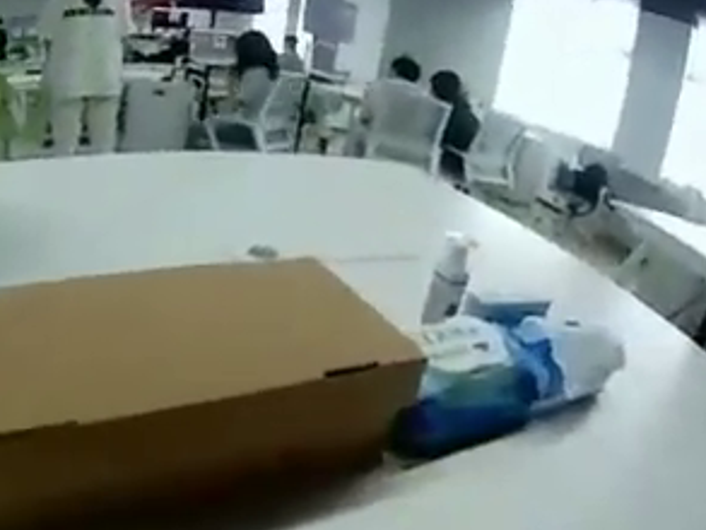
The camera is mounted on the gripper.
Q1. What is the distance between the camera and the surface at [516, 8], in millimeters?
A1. 5413 millimeters.

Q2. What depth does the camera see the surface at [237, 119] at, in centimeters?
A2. 302.7 centimeters.

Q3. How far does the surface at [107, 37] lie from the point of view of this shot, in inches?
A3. 92.3 inches.

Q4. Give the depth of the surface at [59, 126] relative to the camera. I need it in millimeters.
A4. 2430 millimeters.

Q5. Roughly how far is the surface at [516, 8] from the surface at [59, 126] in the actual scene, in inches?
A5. 206.2 inches.

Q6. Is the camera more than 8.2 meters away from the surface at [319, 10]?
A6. No.

